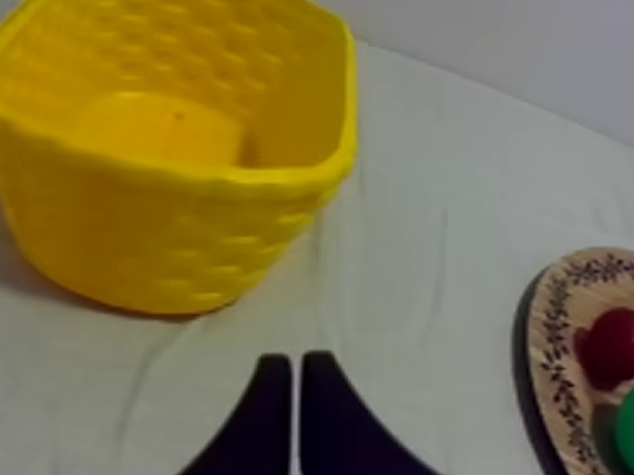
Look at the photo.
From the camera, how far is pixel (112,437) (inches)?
Roughly 11.6 inches.
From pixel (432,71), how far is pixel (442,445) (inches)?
Roughly 20.7 inches.
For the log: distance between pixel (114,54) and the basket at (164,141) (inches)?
Roughly 3.6 inches.
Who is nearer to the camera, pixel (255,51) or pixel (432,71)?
Pixel (255,51).
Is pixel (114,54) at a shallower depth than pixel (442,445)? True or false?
False.
